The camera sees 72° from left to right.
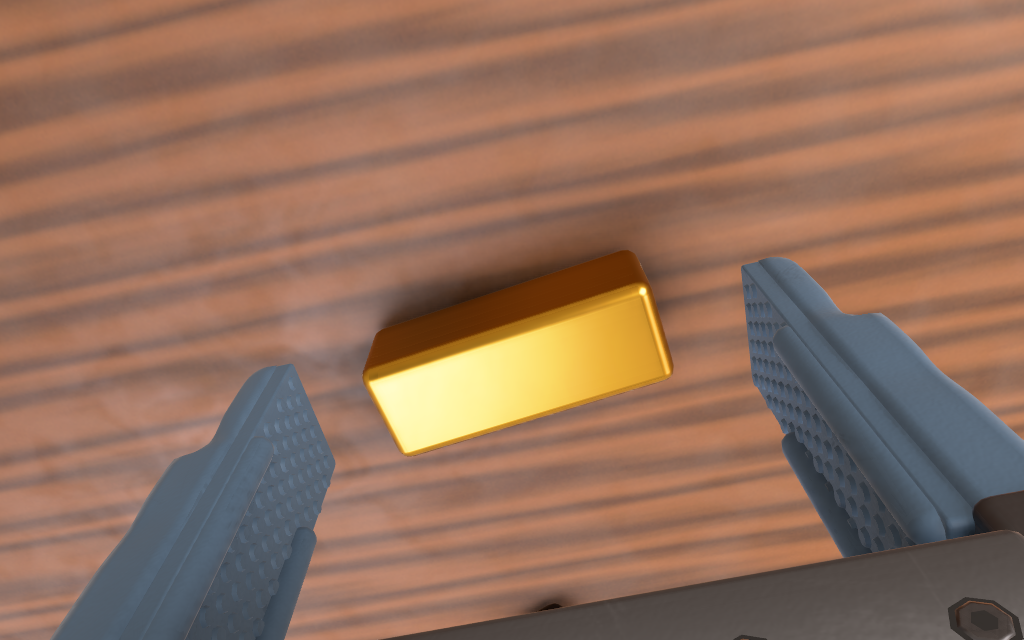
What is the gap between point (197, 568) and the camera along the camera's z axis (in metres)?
0.100

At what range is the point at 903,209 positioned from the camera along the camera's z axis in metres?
0.318

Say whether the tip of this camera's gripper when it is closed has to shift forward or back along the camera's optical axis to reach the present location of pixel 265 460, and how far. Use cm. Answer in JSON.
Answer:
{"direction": "back", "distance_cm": 2.9}

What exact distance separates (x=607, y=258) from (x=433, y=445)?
0.115m

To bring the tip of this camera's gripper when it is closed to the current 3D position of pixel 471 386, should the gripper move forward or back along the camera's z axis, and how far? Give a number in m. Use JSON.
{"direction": "forward", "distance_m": 0.151}

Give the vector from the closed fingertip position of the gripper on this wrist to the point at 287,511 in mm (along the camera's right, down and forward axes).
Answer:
(-45, 25, -19)

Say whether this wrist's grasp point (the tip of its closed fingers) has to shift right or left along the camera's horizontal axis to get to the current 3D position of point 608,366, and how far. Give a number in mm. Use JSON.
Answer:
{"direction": "right", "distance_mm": 38}

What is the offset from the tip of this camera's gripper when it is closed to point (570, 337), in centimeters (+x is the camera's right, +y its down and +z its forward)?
(2.2, -0.4, 14.1)

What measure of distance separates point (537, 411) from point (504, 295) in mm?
54

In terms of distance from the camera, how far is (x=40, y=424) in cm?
36.3

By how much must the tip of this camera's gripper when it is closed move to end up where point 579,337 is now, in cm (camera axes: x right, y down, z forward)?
(2.5, -0.4, 14.1)

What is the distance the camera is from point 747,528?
402mm

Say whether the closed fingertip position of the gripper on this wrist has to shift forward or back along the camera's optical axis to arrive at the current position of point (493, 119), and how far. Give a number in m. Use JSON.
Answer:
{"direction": "forward", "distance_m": 0.144}

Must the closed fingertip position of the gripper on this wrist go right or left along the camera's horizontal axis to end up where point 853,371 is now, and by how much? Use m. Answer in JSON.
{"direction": "right", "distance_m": 0.047}

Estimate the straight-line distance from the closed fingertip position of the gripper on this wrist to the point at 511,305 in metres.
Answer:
0.157

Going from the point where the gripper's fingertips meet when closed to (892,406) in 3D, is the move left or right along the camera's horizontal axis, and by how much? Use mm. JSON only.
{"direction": "right", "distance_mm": 47}

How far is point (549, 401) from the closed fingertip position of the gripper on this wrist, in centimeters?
15.7

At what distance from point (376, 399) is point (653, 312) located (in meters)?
0.124

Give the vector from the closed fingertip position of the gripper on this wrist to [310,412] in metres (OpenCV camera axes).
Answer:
(-0.046, 0.009, 0.000)

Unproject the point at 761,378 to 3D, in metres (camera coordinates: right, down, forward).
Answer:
(0.051, 0.012, 0.144)
